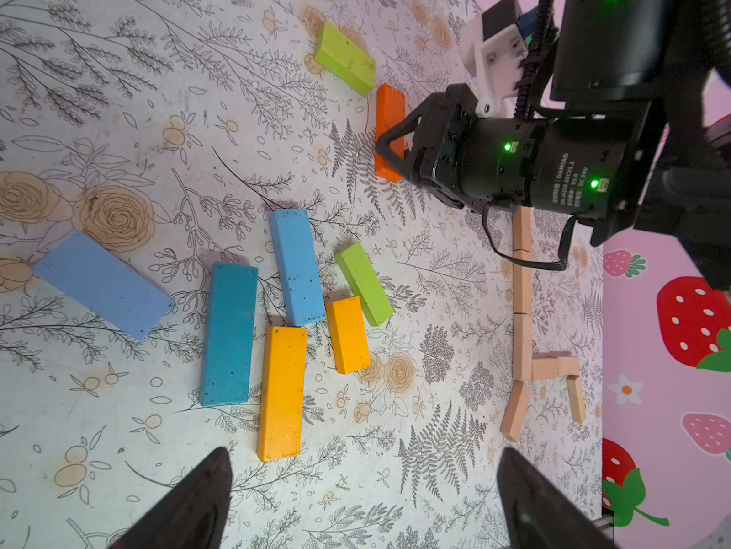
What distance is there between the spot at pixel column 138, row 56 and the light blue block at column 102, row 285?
143 mm.
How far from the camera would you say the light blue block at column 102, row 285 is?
172 mm.
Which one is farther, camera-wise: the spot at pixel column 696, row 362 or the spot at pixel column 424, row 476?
The spot at pixel column 696, row 362.
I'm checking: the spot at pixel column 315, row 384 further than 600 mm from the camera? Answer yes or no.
No.
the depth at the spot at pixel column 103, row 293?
172 mm.
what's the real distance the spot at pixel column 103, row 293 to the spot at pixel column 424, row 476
317 mm.
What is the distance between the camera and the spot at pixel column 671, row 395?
596 mm.
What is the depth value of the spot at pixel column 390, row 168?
302 mm.
